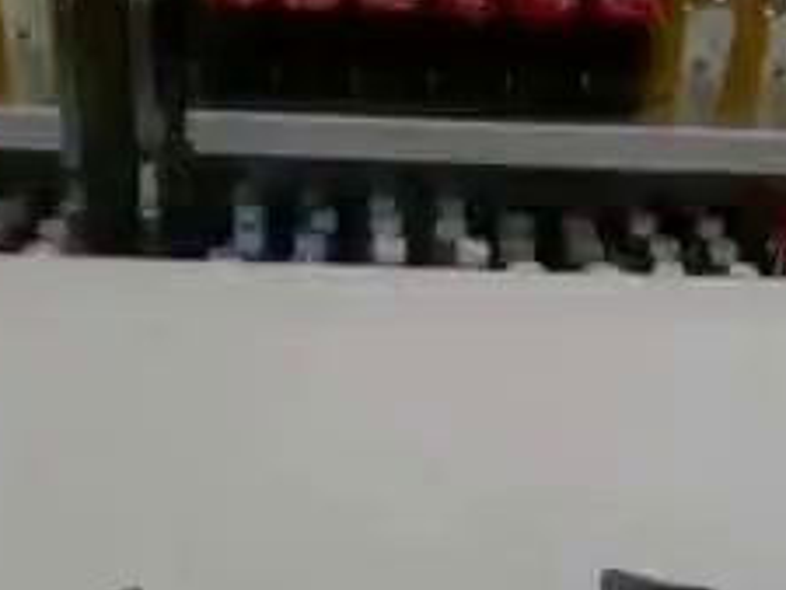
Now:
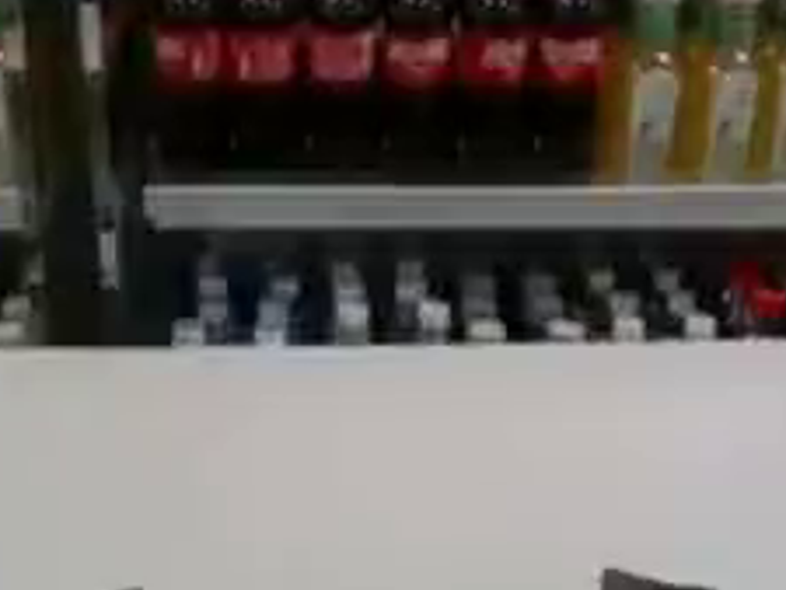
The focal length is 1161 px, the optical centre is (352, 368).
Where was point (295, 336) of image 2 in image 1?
[331, 268]
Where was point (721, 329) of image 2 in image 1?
[766, 276]
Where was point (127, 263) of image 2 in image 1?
[166, 190]
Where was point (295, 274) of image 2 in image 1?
[333, 207]
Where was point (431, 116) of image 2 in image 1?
[480, 50]
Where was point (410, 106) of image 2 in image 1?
[460, 38]
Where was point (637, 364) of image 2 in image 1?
[694, 303]
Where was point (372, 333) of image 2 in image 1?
[408, 268]
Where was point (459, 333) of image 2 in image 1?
[497, 271]
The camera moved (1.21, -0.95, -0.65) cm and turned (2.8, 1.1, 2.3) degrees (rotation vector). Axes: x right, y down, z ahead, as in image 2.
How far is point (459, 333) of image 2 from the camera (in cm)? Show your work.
Same point in image 1: (497, 271)
Lens distortion: small
With the camera's turn undone = (497, 271) rotated by (-2.8, -1.1, -2.3) degrees = (471, 323)
Disparity in x = 471 − 459 = 12 px
Pixels from centre = 471 − 352 = 119 px
Depth = (focal length × move right − pixels from centre × move ahead) / disparity = (1161 × 1.21 − 119 × (-0.65)) / 12 = (1404.81 − (-77.35)) / 12 = 1482.16 / 12 = 123.5 cm
